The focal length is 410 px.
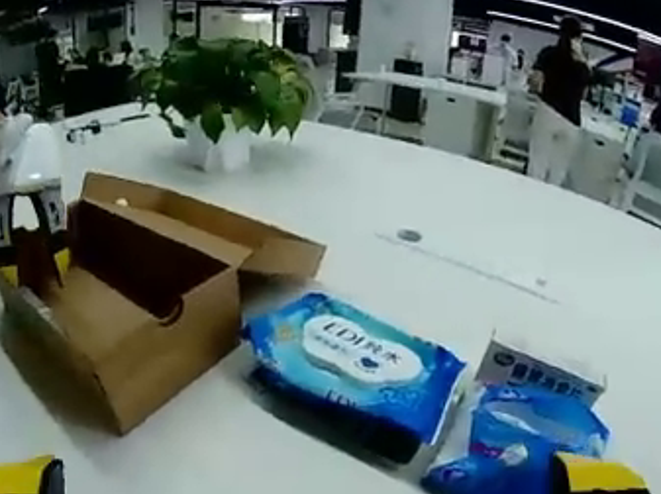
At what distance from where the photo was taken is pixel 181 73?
679 millimetres

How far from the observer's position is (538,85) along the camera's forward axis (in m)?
2.408

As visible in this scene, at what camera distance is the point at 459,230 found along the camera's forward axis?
66.7 cm

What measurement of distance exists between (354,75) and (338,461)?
3.761m

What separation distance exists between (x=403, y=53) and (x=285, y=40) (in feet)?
5.994

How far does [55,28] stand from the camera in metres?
4.520

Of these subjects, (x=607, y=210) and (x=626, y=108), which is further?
(x=626, y=108)

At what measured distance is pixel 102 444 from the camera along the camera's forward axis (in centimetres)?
26.8

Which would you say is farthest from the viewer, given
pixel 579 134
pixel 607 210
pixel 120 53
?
pixel 120 53

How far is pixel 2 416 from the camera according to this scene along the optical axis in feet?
0.869

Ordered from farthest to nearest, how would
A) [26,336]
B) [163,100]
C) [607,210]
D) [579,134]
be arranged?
1. [579,134]
2. [607,210]
3. [163,100]
4. [26,336]

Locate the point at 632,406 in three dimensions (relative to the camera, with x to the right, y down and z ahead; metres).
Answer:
(0.330, 0.161, 0.333)

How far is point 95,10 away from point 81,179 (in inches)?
239.25

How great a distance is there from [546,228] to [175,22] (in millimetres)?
6347

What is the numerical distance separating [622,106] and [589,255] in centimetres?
519.2

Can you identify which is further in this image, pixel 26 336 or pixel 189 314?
pixel 26 336

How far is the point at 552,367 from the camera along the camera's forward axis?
0.304m

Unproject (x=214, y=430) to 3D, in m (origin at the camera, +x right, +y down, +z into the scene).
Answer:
(-0.092, 0.146, 0.299)

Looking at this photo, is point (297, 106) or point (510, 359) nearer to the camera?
point (510, 359)

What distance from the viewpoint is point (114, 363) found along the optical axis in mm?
256

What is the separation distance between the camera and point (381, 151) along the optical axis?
3.441ft

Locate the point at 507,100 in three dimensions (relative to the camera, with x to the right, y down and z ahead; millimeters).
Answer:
(1325, -1111, 2775)

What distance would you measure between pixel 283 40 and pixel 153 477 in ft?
21.087
